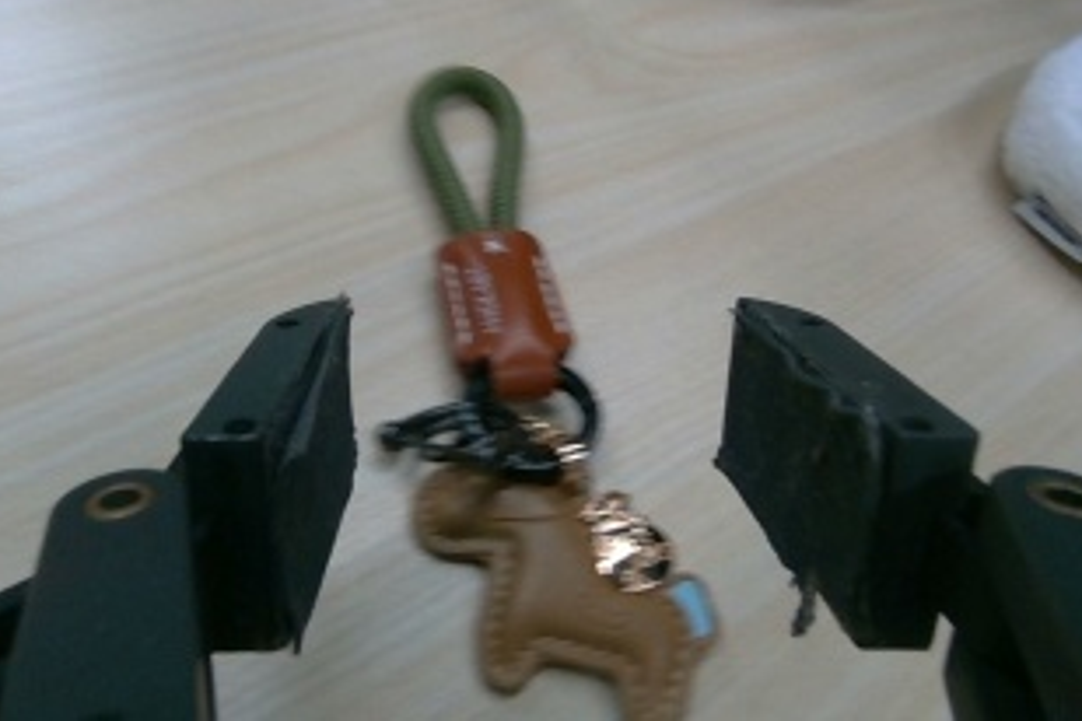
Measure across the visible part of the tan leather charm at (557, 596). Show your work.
Actual size ≈ 3.1 cm
Endpoints: (542, 667), (581, 493)
Apparent size = √((581 − 542)² + (667 − 493)²) = 178 px
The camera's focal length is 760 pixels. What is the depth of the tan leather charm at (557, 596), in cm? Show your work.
Distance = focal length × actual size ÷ apparent size = 760 × 3.1 ÷ 178 = 13.2 cm
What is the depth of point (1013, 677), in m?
0.06
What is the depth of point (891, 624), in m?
0.07
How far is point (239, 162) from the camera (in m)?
0.19
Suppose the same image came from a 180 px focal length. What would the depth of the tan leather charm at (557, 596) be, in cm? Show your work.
Distance = focal length × actual size ÷ apparent size = 180 × 3.1 ÷ 178 = 3.1 cm
